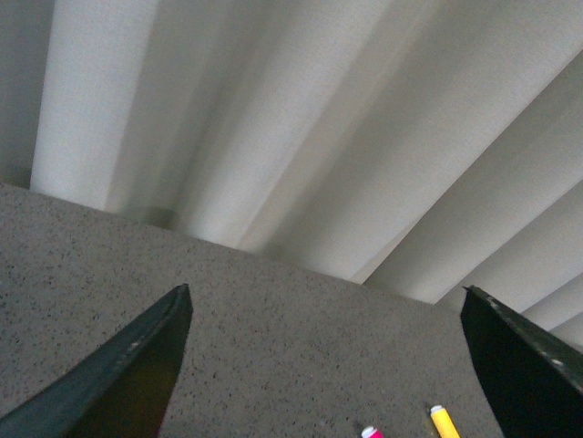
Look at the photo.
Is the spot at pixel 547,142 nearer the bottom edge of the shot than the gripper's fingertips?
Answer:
No
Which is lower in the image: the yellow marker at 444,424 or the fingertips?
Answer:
The yellow marker at 444,424
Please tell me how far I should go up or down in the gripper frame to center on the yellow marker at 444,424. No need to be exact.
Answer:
27 cm down
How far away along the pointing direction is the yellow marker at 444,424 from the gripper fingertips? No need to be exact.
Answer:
Approximately 13 cm
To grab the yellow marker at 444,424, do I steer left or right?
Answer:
Right
